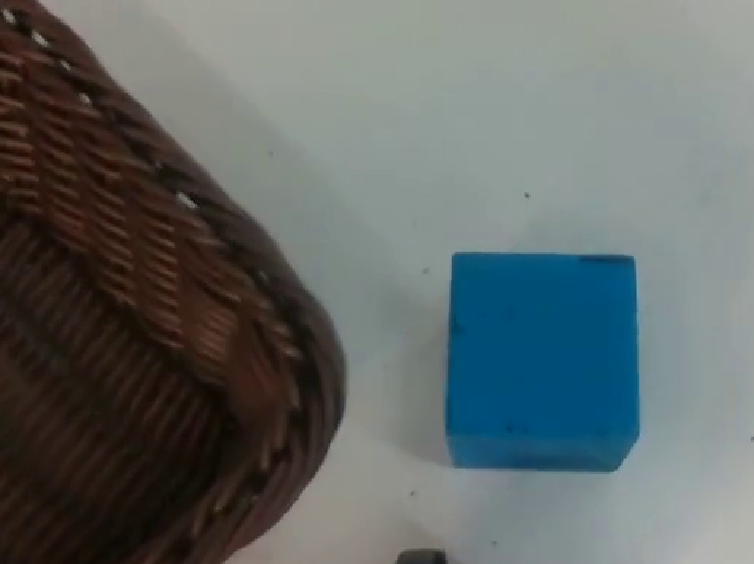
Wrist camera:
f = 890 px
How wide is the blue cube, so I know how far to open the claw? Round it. 2 inches
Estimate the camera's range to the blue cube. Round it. 9 inches
